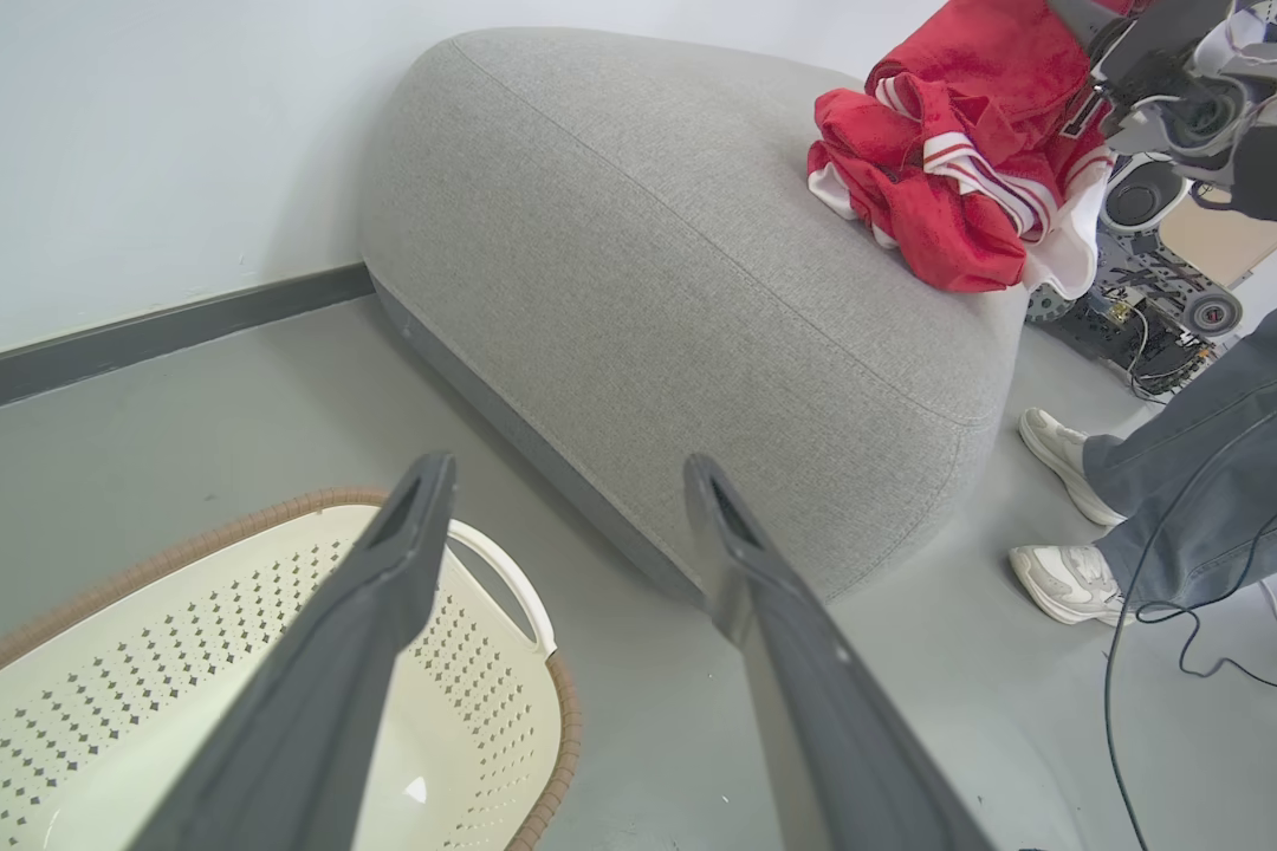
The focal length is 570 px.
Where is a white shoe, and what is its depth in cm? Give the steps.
Position in the image: (1067, 580)
Endpoints: (1065, 546), (1065, 623)
Apparent size = 623 - 546 = 77 px
Actual size: about 10.7 cm
Depth = focal length * actual size / apparent size = 570 * 10.7 / 77 = 79.2 cm
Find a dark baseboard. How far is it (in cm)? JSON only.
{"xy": [26, 368], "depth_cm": 43.9}
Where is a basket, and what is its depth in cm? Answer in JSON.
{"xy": [32, 754], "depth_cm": 27.1}
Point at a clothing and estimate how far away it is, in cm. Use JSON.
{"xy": [957, 157], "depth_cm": 35.3}
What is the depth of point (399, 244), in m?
0.500
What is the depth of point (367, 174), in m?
0.499
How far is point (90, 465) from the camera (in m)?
0.444
